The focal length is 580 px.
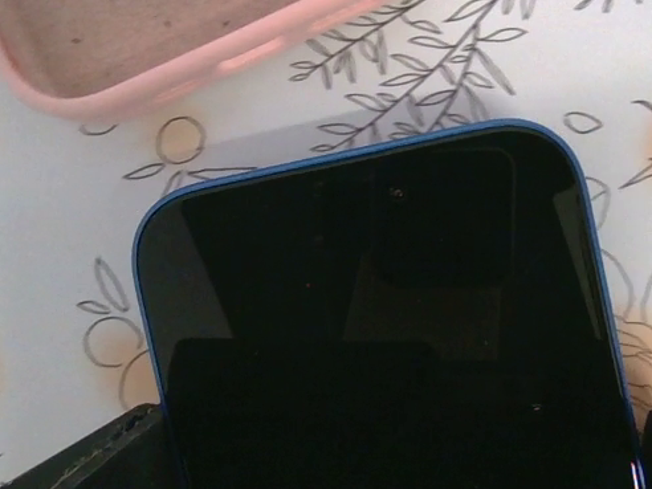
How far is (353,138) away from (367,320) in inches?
1.23

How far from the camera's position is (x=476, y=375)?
0.087 metres

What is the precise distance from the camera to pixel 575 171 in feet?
0.273

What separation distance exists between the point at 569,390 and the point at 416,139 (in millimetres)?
46

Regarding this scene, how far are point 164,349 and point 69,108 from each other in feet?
0.135

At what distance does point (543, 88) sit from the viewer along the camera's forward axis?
93 millimetres

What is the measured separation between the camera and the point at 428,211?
8.6 cm

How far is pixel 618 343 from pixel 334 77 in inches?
2.58

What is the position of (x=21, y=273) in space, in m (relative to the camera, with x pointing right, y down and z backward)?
(-0.052, 0.005, -0.107)

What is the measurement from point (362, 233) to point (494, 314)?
24 mm

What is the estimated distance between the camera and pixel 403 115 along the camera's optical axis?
9.7cm

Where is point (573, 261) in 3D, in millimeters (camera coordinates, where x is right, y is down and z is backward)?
(38, 3, -84)

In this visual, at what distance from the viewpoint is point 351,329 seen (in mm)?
89

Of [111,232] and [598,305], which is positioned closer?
[598,305]

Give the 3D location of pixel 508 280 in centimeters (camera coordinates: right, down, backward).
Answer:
(2.8, 0.5, -8.5)

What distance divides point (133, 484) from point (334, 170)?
5.3 centimetres

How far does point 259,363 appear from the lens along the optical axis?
92 millimetres

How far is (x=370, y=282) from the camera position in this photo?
0.289ft

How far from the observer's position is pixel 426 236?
0.086 meters
